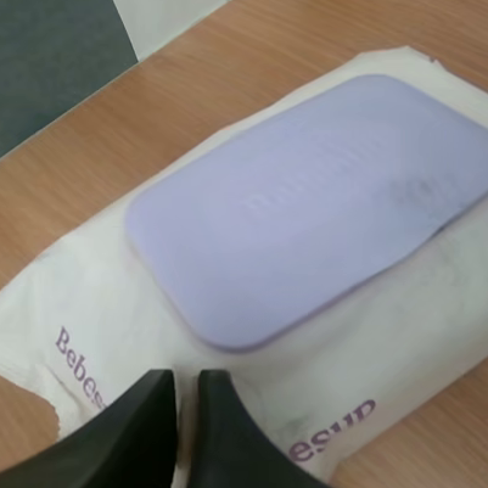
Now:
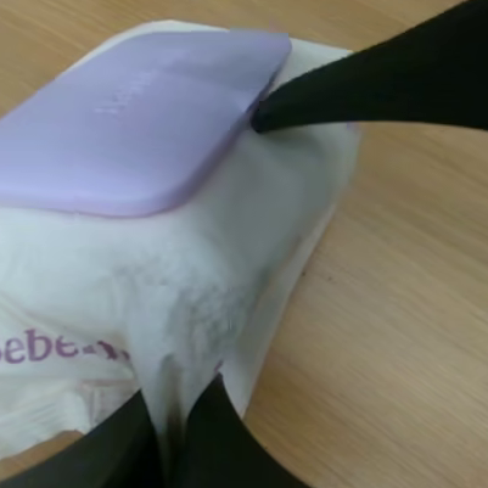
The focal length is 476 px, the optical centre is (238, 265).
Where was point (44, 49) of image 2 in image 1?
[262, 61]
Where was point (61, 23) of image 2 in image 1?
[277, 36]
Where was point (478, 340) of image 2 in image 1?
out of view
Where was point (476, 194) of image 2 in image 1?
out of view
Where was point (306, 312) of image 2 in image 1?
out of view
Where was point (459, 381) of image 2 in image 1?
out of view
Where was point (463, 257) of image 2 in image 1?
out of view
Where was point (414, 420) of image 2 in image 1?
out of view
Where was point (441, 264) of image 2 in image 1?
out of view
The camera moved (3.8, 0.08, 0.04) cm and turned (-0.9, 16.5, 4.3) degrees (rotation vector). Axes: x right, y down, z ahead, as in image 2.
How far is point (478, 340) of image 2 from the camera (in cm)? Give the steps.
Same point in image 1: out of view, so can't triangulate
Depth by eye ≈ 21.6 cm
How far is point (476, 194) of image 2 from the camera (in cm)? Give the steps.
Same point in image 1: out of view, so can't triangulate
Depth by eye ≈ 25.5 cm
